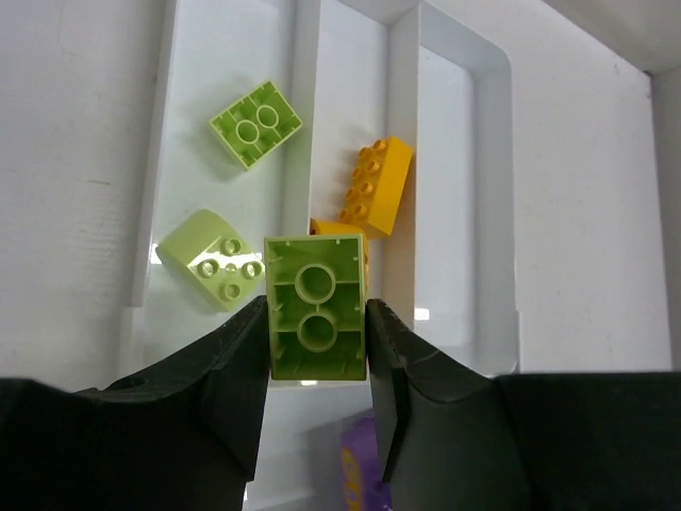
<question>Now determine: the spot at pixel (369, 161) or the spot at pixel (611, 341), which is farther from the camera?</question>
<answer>the spot at pixel (611, 341)</answer>
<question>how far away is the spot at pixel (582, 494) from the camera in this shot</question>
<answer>1.1 in</answer>
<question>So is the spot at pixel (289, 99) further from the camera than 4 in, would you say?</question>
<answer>yes</answer>
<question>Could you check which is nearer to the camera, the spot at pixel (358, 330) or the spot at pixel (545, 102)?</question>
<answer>the spot at pixel (358, 330)</answer>
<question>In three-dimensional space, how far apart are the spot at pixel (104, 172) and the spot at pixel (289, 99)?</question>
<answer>4.6 in</answer>
